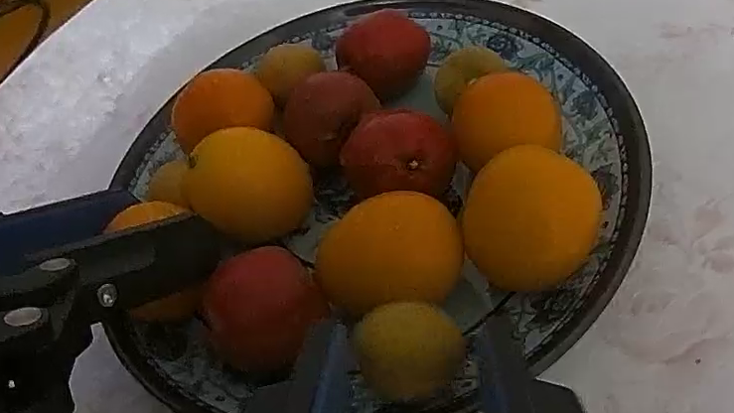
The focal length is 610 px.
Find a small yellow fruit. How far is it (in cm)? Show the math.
Pixel: (405, 344)
Edge pixels: (399, 301), (422, 398)
Size in pixels = sqrt((422 - 399)**2 + (398 - 301)**2) = 100 px
True size ~ 2.1 cm
Depth = focal length * true size / size in pixels = 610 * 2.1 / 100 = 12.8 cm
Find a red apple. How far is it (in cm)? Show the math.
Pixel: (400, 146)
Edge pixels: (341, 153), (456, 153)
Size in pixels = 456 - 341 = 115 px
True size ~ 3.2 cm
Depth = focal length * true size / size in pixels = 610 * 3.2 / 115 = 17.0 cm
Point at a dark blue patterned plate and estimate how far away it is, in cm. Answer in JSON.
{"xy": [174, 361], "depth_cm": 15.4}
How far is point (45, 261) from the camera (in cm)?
11.1
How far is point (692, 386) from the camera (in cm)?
13.4
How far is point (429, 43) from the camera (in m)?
0.207
